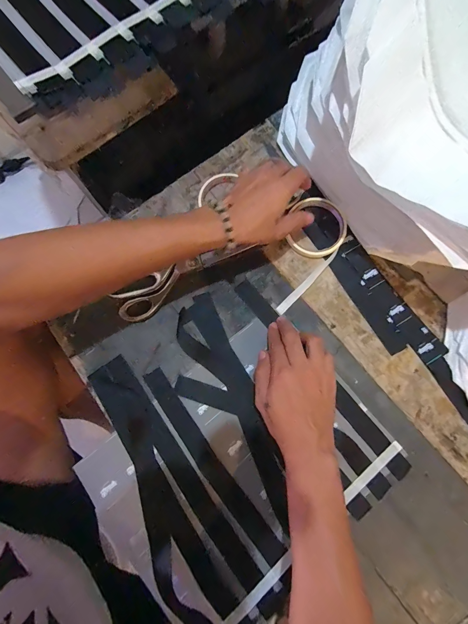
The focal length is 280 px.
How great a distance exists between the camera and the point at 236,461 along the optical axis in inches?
13.85

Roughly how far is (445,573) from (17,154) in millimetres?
1344

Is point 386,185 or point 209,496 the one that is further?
point 209,496

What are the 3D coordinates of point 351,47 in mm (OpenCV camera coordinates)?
(116, -260, 279)

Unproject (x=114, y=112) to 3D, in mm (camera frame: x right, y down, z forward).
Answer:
(-174, -290, 413)

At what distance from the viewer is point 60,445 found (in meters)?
0.410

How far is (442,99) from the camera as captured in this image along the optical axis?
0.294 m

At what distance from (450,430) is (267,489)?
0.814 ft

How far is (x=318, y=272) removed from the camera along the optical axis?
1.344ft

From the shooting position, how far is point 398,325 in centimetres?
39.8

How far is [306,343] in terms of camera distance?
13.46 inches

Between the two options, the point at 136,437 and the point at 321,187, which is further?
the point at 321,187

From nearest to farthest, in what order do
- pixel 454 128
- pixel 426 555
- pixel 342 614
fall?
1. pixel 342 614
2. pixel 454 128
3. pixel 426 555

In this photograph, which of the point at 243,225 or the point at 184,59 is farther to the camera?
the point at 184,59

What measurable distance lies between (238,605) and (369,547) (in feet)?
0.542

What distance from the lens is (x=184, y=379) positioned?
0.375m

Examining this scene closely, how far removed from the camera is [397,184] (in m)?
0.298

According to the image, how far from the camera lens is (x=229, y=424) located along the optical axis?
0.363 metres

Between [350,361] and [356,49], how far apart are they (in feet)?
1.133

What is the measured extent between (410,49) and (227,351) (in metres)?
0.376

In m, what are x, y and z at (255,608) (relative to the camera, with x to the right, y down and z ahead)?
(0.024, 0.330, 0.315)

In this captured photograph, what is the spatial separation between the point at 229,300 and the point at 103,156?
12.08 inches

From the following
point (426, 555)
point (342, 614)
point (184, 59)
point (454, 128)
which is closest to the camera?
point (342, 614)
